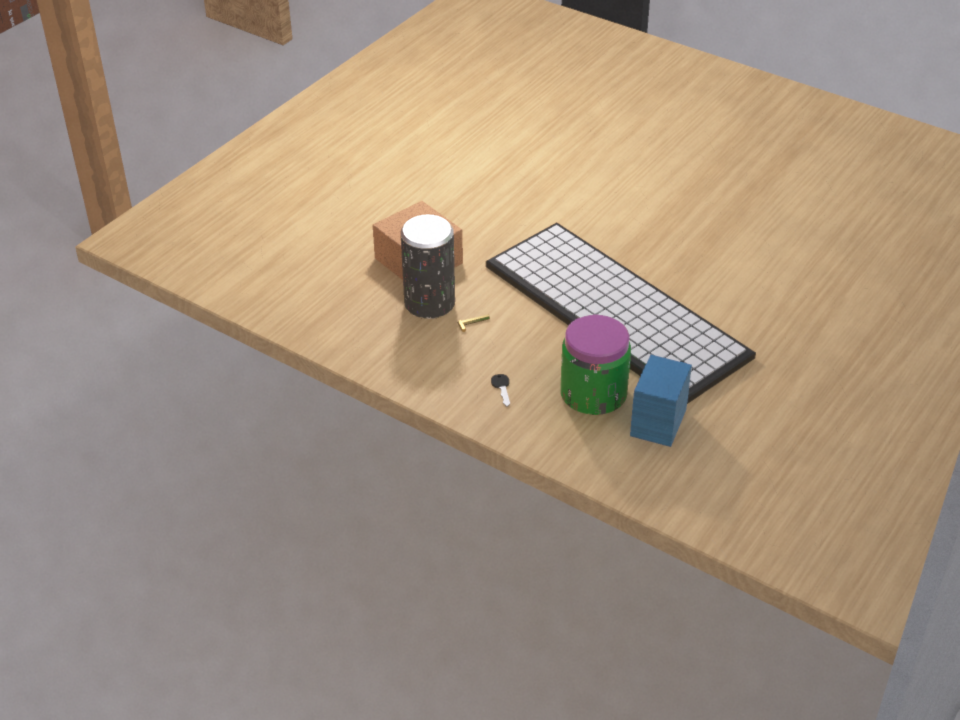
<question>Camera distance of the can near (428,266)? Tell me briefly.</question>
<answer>I'd estimate 1.78 m.</answer>
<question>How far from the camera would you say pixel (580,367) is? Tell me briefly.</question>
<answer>Its depth is about 1.66 m.</answer>
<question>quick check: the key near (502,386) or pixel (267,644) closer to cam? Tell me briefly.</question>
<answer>The key near (502,386) is closer to the camera.</answer>
